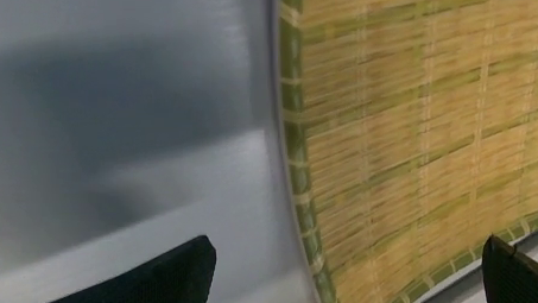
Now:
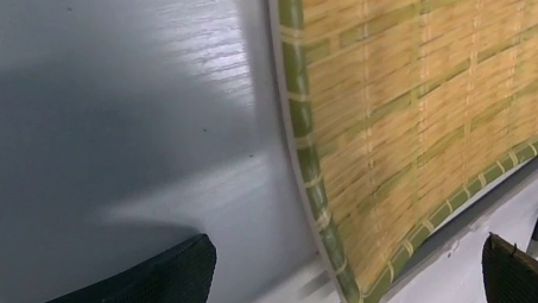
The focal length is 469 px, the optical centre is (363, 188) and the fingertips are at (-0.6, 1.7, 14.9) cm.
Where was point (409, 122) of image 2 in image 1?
[408, 187]
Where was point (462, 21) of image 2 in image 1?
[464, 103]
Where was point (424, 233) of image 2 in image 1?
[423, 288]
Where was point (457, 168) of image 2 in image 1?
[462, 231]
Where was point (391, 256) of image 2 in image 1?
out of view
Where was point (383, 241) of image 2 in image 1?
[378, 291]
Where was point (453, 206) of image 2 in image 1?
[456, 266]
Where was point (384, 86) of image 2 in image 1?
[382, 156]
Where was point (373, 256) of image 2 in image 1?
out of view
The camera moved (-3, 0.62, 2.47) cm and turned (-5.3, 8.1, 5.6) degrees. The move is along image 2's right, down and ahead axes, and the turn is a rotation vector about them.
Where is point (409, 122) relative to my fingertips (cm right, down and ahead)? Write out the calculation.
Match in image 1: (408, 187)
Lens distortion: small
With the camera's turn undone = (408, 187) rotated by (5.3, -8.1, -5.6) degrees = (339, 142)
Shift in x = 339 - 409 = -70 px
Pixels from centre = 339 - 363 = -24 px
Depth = (focal length * move right - pixels from centre * move ahead) / shift = (469 * (-3) - (-24) * 2.47) / (-70) = (-1407 - (-59.28)) / (-70) = -1347.72 / (-70) = 19.3 cm
Right of the camera = (x - centre x) * depth / focal length = (409 - 363) * 19.3 / 469 = 1.9 cm
Down from the camera = (y - centre y) * depth / focal length = (122 - 188) * 19.3 / 469 = -2.7 cm
From the fingertips = (right, down, depth) - fingertips = (1.9, -2.7, 19.3) - (-0.6, 1.7, 14.9) = (2.5, -4.4, 4.4) cm
Between the fingers? no
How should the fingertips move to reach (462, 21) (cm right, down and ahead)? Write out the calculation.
Match in image 1: (464, 103)
Lens distortion: small
With the camera's turn undone = (464, 103) rotated by (5.3, -8.1, -5.6) degrees = (387, 53)
Shift in x = 387 - 462 = -75 px
Pixels from centre = 387 - 363 = 24 px
Depth = (focal length * move right - pixels from centre * move ahead) / shift = (469 * (-3) - 24 * 2.47) / (-75) = (-1407 - 59.28) / (-75) = -1466.28 / (-75) = 19.6 cm
Right of the camera = (x - centre x) * depth / focal length = (462 - 363) * 19.6 / 469 = 4.1 cm
Down from the camera = (y - centre y) * depth / focal length = (21 - 188) * 19.6 / 469 = -7.0 cm
From the fingertips = (right, down, depth) - fingertips = (4.1, -7.0, 19.6) - (-0.6, 1.7, 14.9) = (4.7, -8.7, 4.7) cm
Between the fingers? no
